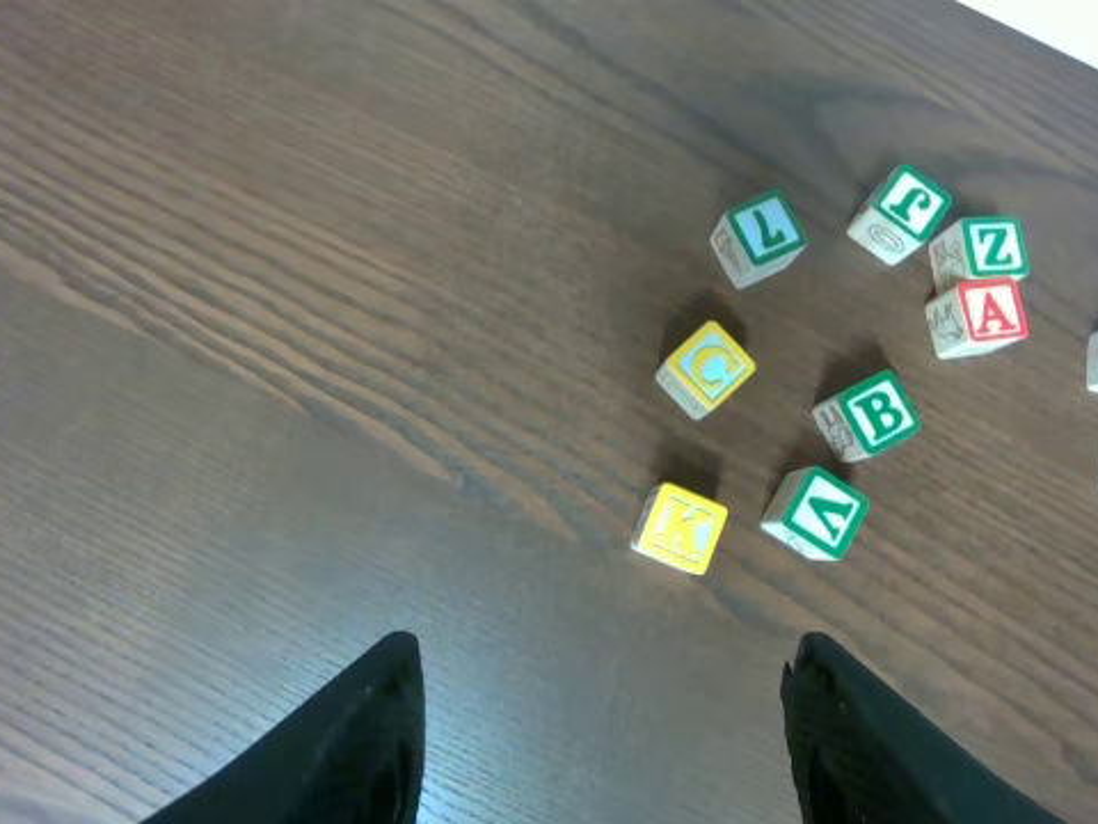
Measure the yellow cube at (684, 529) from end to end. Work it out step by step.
True span ≈ 3.2 cm
Edges: (644, 513), (716, 543)
Span in pixels = sqrt((716 - 644)^2 + (543 - 513)^2) = 78 px
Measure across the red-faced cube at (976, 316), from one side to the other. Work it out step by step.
True span ≈ 3.4 cm
Edges: (969, 283), (985, 354)
Span in pixels = sqrt((985 - 969)^2 + (354 - 283)^2) = 73 px
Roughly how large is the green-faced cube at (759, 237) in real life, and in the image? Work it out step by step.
True span ≈ 3.9 cm
Edges: (718, 258), (796, 219)
Span in pixels = sqrt((796 - 718)^2 + (258 - 219)^2) = 87 px
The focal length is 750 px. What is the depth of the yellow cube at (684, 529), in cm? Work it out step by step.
Distance from the camera = focal length * true span / span in pixels = 750 * 3.2 / 78 = 30.8 cm
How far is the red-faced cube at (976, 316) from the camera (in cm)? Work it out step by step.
Distance from the camera = focal length * true span / span in pixels = 750 * 3.4 / 73 = 34.9 cm
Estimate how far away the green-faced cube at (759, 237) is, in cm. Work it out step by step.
Distance from the camera = focal length * true span / span in pixels = 750 * 3.9 / 87 = 33.6 cm
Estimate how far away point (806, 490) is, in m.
0.316
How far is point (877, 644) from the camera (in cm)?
33.8
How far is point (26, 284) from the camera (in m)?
0.331
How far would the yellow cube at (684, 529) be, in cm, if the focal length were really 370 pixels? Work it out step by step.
Distance from the camera = focal length * true span / span in pixels = 370 * 3.2 / 78 = 15.2 cm
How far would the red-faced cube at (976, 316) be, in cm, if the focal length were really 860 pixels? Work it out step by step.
Distance from the camera = focal length * true span / span in pixels = 860 * 3.4 / 73 = 40.1 cm
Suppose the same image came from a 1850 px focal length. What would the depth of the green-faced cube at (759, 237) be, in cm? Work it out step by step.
Distance from the camera = focal length * true span / span in pixels = 1850 * 3.9 / 87 = 82.9 cm
